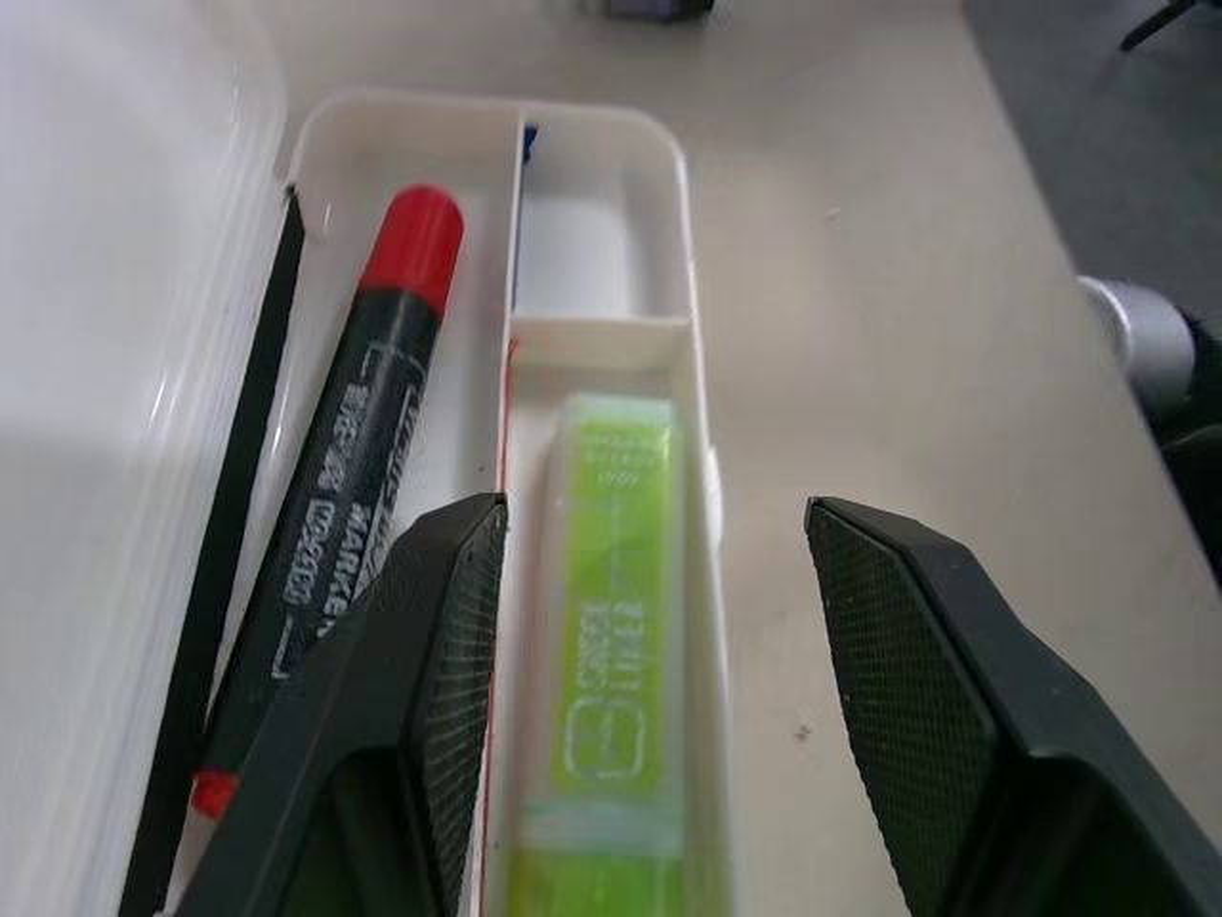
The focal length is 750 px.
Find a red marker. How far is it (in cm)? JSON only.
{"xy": [354, 497], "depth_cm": 12.4}
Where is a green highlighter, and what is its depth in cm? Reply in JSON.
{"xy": [615, 652], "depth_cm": 11.6}
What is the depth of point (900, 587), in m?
0.074
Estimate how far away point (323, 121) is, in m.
0.160
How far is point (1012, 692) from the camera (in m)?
0.060
